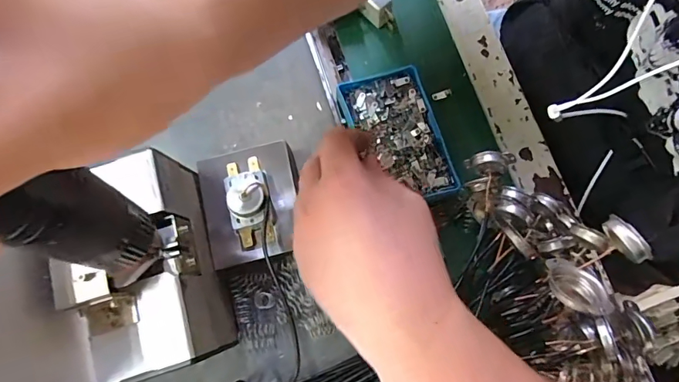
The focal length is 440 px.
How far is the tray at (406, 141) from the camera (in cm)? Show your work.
Endpoints: (379, 74), (428, 200)
Physical size ≈ 11.2 cm
Apparent size = √((428 − 379)² + (200 − 74)²) = 135 px
Depth = focal length × physical size ÷ apparent size = 440 × 11.2 ÷ 135 = 36.5 cm
